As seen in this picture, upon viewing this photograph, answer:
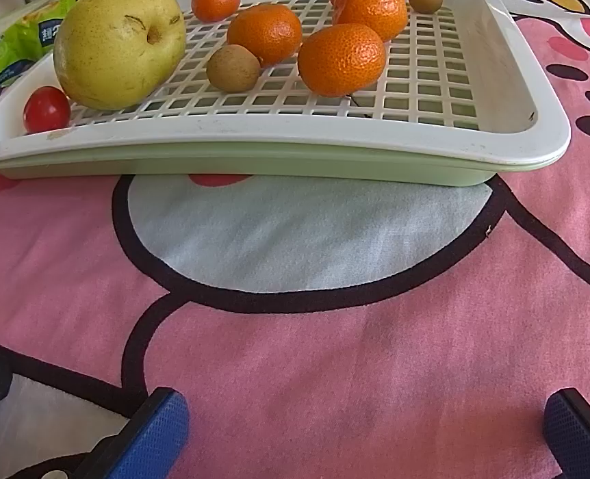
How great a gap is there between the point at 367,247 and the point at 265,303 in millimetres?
40

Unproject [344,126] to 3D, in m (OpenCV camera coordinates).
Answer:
(0.015, -0.036, 0.130)

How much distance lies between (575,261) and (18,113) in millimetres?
318

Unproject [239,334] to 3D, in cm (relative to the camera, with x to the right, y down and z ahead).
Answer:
(-1.8, 2.9, 12.9)

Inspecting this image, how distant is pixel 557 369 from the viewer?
105mm

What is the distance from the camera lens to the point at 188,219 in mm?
166

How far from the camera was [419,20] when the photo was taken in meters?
0.25

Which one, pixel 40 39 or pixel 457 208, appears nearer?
pixel 457 208

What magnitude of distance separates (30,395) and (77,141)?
9.7cm

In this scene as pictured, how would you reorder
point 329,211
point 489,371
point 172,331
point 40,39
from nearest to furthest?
point 489,371
point 172,331
point 329,211
point 40,39

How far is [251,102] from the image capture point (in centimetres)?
19.8

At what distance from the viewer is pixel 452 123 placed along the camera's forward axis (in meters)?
0.17

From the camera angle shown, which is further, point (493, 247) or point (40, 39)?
point (40, 39)

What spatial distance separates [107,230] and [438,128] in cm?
13.7

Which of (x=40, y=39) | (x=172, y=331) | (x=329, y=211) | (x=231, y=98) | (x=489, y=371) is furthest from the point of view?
(x=40, y=39)

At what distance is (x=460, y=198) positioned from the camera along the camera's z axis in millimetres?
153

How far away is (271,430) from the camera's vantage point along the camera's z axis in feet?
0.35

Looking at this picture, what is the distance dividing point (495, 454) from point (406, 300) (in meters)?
0.06

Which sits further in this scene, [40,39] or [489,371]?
[40,39]

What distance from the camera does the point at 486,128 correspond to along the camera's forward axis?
0.17 m

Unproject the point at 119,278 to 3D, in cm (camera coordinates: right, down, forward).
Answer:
(-6.7, 1.4, 15.0)

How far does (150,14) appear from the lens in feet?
0.59

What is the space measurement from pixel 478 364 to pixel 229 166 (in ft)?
0.39
